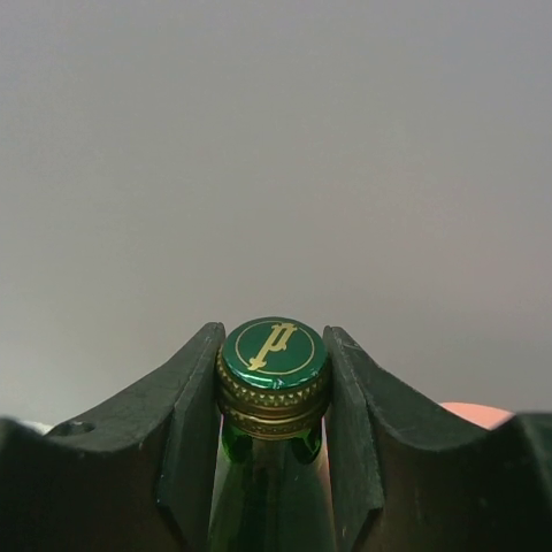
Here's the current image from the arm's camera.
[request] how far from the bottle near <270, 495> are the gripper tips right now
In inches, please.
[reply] 1.7
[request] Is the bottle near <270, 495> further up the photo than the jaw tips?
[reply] no
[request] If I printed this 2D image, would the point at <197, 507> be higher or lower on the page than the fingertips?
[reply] lower
